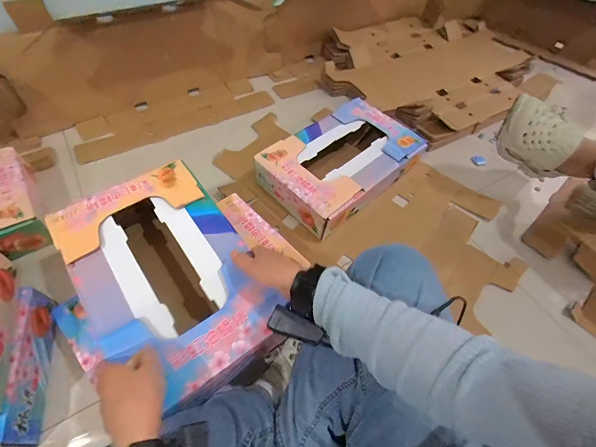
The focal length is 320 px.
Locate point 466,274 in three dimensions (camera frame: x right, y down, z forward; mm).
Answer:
(400, 121, 753)

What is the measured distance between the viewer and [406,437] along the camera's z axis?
0.396 meters

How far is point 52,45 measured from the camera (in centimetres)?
81.2

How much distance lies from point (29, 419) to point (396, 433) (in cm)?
56.2

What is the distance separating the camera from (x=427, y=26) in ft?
4.266

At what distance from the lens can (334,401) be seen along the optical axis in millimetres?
436

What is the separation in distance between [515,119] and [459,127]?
0.422 metres

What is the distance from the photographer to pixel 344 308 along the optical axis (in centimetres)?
37.7

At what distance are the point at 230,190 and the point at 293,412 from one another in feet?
1.801

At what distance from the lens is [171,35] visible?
91.6cm

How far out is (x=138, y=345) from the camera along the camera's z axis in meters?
0.432

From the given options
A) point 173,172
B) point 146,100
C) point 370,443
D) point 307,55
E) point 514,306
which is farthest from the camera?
point 307,55

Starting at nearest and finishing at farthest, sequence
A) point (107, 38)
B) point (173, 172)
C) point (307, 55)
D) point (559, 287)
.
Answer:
point (173, 172) → point (559, 287) → point (107, 38) → point (307, 55)

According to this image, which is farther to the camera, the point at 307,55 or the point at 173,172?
the point at 307,55

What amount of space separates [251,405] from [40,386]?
0.378 meters

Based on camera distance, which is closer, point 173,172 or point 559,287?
point 173,172

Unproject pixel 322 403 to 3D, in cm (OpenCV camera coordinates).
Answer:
(3.3, 25.0, 44.2)

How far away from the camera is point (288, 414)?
1.496ft

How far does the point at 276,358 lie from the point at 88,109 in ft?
3.029

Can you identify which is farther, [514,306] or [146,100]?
[146,100]

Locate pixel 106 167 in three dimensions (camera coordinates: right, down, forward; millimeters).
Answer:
(-520, -151, 862)

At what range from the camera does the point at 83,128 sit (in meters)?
0.936
